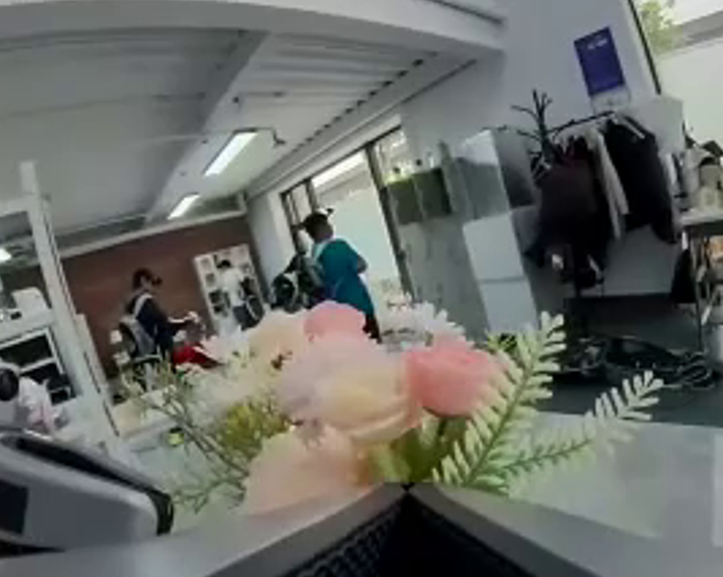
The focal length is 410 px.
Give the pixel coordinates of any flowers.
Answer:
(358, 386)
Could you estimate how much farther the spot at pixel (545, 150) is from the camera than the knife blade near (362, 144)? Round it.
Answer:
I can't find the knife blade in this picture.
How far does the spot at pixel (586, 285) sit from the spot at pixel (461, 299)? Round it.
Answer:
125 cm
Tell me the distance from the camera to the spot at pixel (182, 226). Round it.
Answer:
522 cm
